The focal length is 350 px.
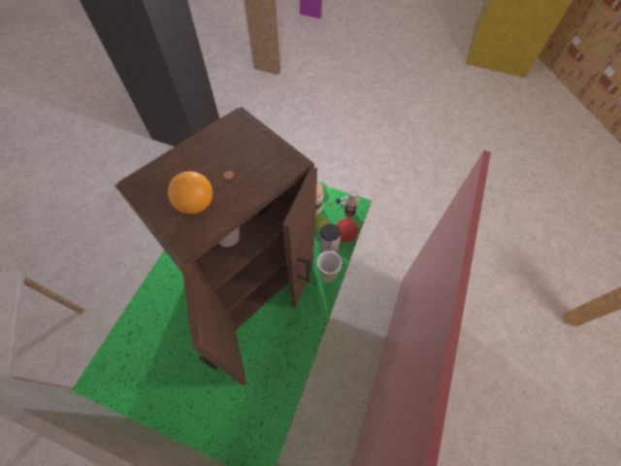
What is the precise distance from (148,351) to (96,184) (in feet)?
4.826

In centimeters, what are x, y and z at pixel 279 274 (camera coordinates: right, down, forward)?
(-10.1, 13.6, 116.6)

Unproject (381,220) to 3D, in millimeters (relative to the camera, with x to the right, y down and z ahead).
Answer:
(406, -69, 2014)

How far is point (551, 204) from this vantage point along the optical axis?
2.084m

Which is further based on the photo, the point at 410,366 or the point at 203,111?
the point at 203,111

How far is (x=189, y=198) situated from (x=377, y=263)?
4.556 feet

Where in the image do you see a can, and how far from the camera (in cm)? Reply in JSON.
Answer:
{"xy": [329, 238], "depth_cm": 111.6}

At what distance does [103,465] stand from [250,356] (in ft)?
1.680

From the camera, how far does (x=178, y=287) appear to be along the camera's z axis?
115.7 cm

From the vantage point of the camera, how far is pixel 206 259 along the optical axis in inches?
32.58

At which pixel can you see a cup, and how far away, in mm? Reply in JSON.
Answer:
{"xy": [329, 265], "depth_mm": 1180}

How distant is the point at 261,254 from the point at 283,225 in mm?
351

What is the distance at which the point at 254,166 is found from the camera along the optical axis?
0.756 m

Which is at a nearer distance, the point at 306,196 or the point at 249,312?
the point at 306,196

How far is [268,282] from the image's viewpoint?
1.152 meters

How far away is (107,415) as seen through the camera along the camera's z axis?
87.9 centimetres

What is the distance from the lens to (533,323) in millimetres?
1733

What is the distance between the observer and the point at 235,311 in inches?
43.45

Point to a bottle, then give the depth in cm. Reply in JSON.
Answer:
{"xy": [351, 204], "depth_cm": 121.6}

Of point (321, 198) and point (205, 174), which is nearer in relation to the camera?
point (205, 174)
